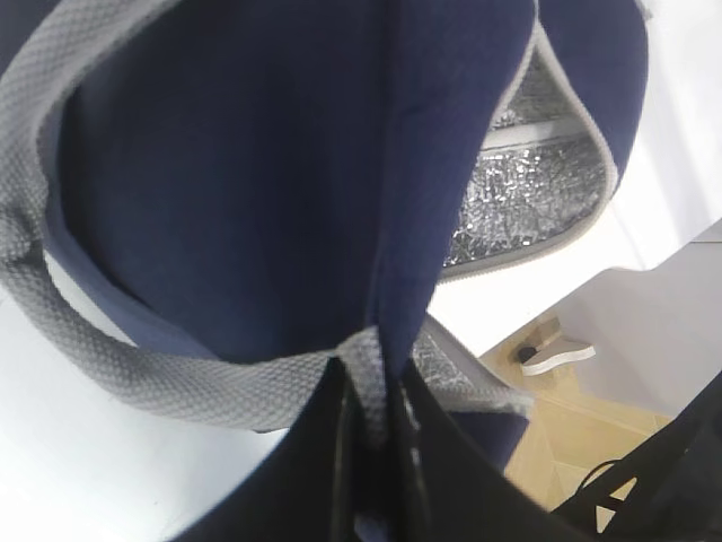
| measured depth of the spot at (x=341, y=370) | 107 millimeters |
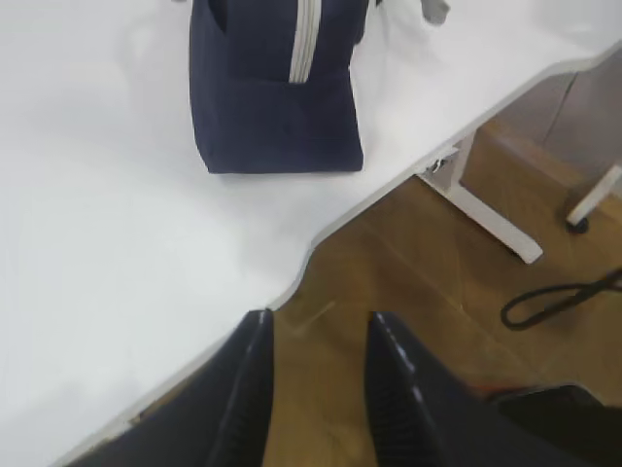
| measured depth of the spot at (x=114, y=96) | 474 millimeters |
